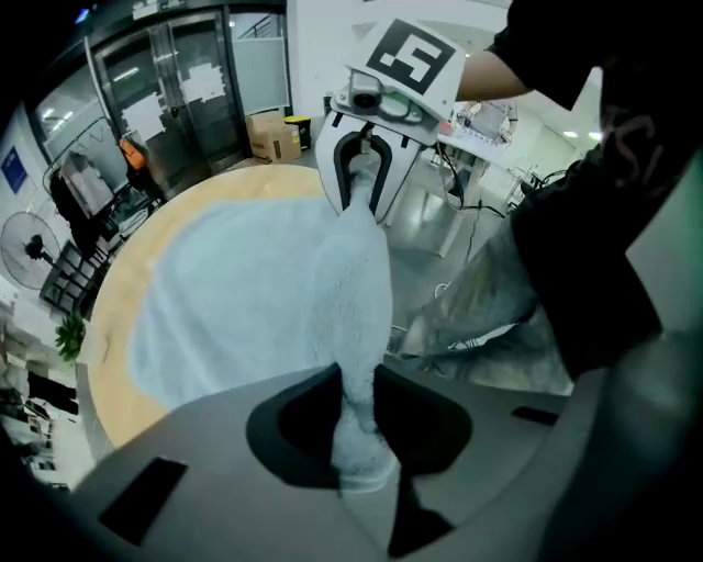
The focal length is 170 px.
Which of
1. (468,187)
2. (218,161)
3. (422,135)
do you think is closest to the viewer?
(422,135)

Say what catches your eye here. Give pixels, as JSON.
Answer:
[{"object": "towel", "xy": [242, 295]}]

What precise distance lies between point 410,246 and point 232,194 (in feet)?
3.863

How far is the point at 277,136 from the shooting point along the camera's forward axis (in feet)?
5.331

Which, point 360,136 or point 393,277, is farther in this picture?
point 393,277

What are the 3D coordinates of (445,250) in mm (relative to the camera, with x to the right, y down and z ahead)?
(683, -241, 1120)

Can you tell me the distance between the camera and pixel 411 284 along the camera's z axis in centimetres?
103.8

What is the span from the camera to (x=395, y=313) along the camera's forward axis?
36.81 inches

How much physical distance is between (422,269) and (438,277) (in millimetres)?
128

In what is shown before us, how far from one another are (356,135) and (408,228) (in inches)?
52.37

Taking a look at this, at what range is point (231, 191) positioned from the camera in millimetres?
274

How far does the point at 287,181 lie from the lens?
0.292m

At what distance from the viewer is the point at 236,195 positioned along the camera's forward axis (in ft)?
0.870

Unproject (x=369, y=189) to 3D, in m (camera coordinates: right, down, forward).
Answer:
(0.019, -0.107, 0.172)

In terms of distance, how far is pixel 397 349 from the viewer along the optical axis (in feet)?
2.713

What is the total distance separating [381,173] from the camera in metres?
0.146

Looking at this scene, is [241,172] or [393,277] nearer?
[241,172]

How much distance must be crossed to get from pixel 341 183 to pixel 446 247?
3.851 ft
